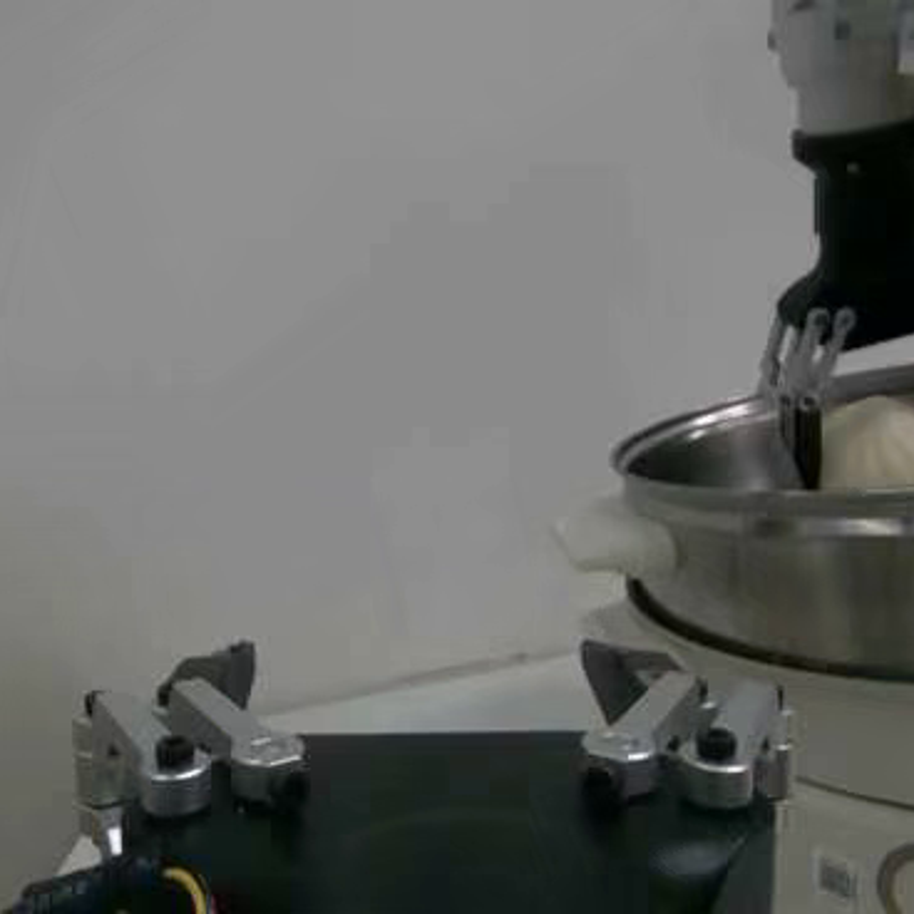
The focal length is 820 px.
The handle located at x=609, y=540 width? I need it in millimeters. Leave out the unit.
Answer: 56
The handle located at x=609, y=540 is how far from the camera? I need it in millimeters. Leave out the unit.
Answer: 383
